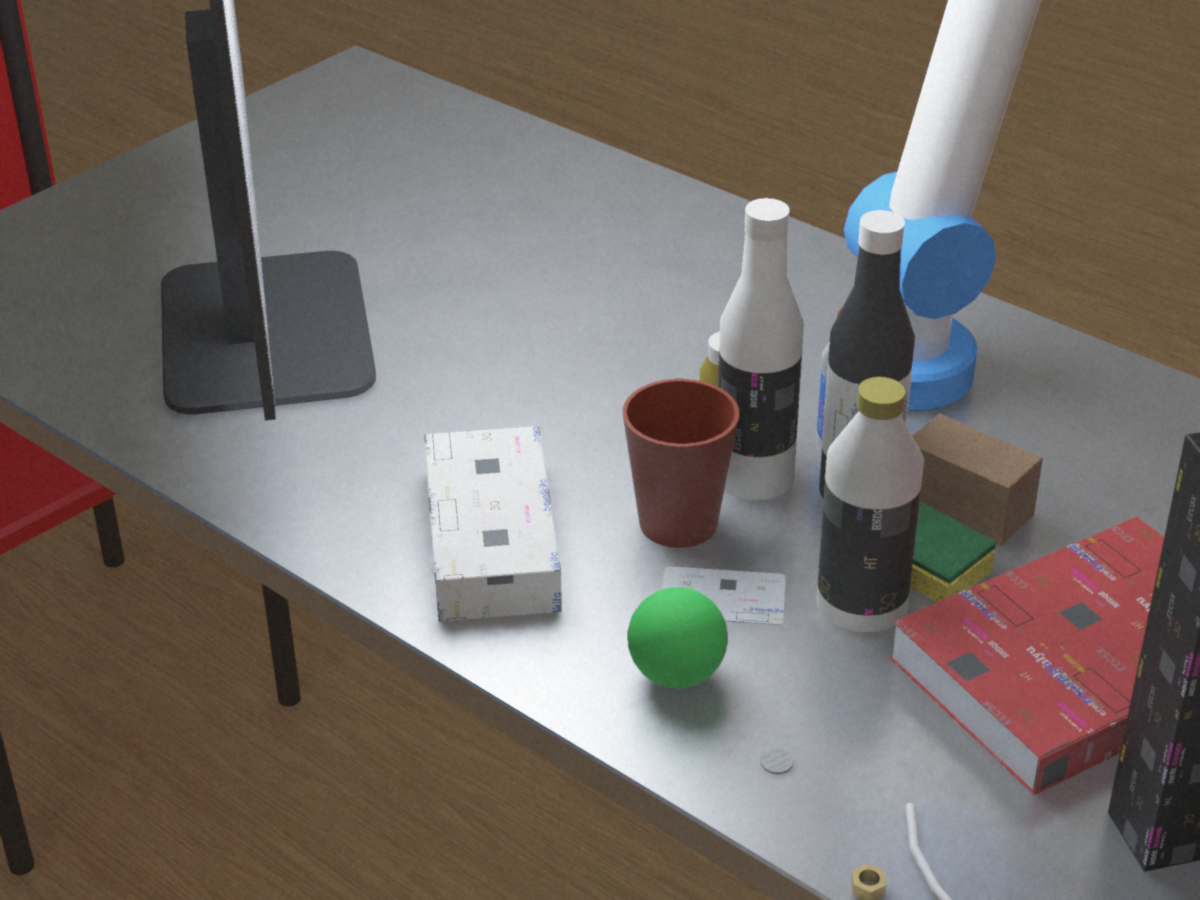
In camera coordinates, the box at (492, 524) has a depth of 5 ft.
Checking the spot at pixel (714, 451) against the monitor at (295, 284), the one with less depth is the spot at pixel (714, 451).
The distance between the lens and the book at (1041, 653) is 4 ft.
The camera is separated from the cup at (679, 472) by 5 ft.
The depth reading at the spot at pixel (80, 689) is 8 ft.
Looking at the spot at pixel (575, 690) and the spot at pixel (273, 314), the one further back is the spot at pixel (273, 314).
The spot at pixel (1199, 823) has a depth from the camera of 4 ft.
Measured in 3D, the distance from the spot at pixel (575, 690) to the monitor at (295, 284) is 2 ft.
